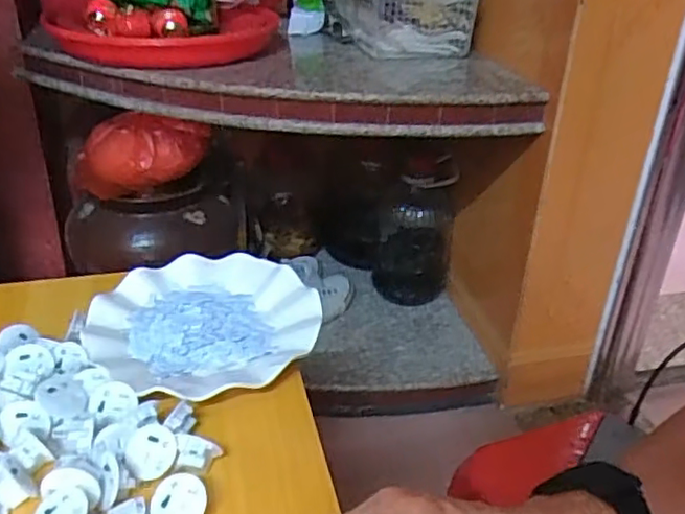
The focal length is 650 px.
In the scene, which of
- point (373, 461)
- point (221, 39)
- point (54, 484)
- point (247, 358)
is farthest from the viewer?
point (373, 461)

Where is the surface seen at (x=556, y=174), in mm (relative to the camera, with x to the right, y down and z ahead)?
(332, -127, 985)

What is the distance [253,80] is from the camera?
93.2 centimetres

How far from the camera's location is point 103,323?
0.544 metres

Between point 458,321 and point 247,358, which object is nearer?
point 247,358

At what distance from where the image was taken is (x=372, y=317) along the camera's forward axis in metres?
1.336

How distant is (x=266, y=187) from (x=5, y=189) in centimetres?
47.5

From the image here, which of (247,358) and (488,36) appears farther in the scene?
(488,36)

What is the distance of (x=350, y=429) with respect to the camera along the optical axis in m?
1.151

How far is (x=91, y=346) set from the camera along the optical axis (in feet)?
1.680

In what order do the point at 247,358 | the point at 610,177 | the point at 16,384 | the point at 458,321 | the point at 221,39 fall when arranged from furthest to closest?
the point at 458,321 > the point at 610,177 > the point at 221,39 > the point at 247,358 > the point at 16,384

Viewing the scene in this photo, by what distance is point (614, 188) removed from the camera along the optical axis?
1053mm

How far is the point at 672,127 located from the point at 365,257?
0.731 metres

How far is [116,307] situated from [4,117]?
0.763 metres

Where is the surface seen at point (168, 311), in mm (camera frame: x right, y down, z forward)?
(-147, 46, 565)

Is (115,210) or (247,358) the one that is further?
(115,210)

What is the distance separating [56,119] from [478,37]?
2.453 ft

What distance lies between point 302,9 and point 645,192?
678mm

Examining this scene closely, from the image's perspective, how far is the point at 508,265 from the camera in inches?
48.39

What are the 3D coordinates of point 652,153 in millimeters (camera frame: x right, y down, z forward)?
(475, -159, 965)

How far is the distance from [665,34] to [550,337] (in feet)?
1.751

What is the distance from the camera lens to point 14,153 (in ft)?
3.920

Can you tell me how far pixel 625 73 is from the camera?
917 millimetres
